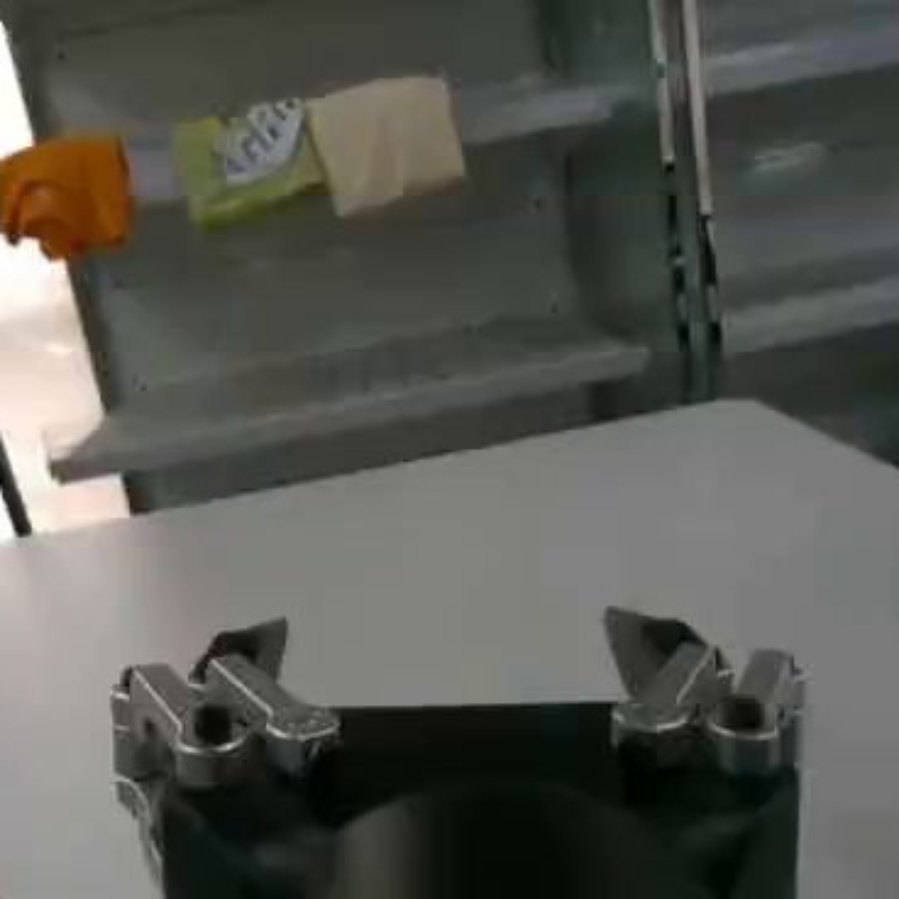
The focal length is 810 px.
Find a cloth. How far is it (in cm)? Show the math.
Pixel: (57, 186)
Opposite edges: (52, 139), (72, 255)
Apparent size = sqrt((72 - 52)^2 + (255 - 139)^2) = 118 px
True size ≈ 15.3 cm
Distance from the camera = focal length * true size / apparent size = 810 * 15.3 / 118 = 105.0 cm
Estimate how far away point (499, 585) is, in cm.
42.9
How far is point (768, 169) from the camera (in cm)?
150.4
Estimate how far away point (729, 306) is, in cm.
134.0
